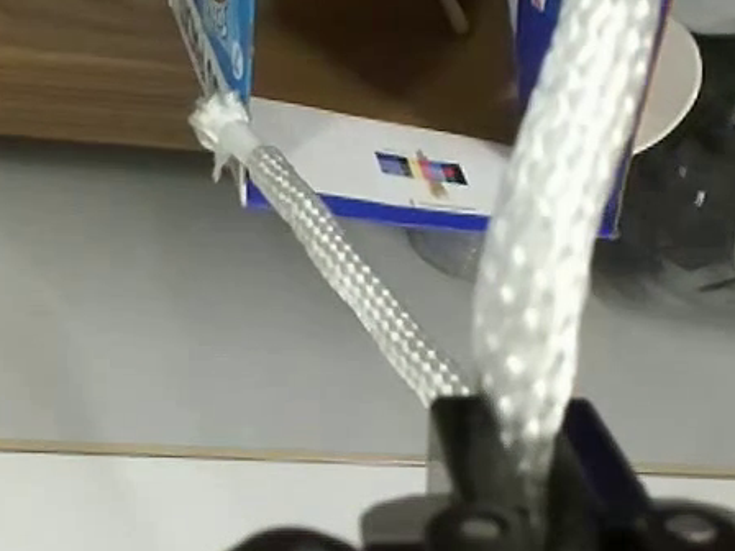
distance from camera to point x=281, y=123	20.1 in
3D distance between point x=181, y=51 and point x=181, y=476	10.4 in
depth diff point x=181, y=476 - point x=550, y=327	14.5 in
